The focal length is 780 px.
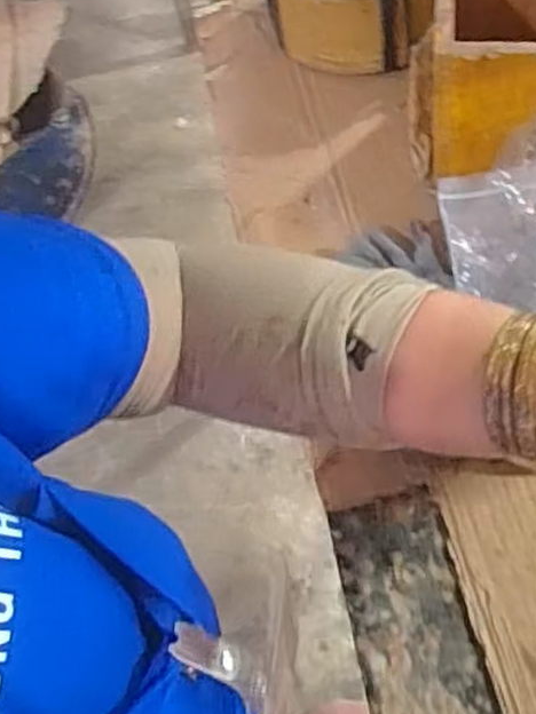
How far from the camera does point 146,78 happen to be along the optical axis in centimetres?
222.8

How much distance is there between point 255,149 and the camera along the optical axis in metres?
0.827

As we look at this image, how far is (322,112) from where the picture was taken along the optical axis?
2.760ft

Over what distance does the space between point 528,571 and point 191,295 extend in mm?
346

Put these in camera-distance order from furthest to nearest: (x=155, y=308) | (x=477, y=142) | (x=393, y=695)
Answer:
1. (x=477, y=142)
2. (x=393, y=695)
3. (x=155, y=308)

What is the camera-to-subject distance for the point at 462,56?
1.977ft

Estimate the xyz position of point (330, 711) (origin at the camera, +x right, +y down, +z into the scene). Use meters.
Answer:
(0.101, 0.518, 1.312)

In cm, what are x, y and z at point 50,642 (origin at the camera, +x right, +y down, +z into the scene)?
(-5.9, 7.6, 24.5)

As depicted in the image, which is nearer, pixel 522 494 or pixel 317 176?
pixel 522 494

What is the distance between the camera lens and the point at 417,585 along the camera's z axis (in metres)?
0.581

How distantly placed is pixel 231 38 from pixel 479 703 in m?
0.754

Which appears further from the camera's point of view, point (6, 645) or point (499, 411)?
point (499, 411)

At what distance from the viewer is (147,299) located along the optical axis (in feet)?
1.129

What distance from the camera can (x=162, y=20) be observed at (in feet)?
7.816

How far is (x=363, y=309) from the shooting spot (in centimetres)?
31.8

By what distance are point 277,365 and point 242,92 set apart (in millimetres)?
634

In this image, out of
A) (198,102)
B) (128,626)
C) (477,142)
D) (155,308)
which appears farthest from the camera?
(198,102)

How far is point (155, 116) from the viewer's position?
7.136 ft

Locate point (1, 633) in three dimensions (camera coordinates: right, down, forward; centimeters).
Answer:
(-6.8, 6.9, 23.2)

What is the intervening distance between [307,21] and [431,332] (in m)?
0.640

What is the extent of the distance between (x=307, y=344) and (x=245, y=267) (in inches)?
2.15

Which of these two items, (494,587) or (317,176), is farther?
(317,176)
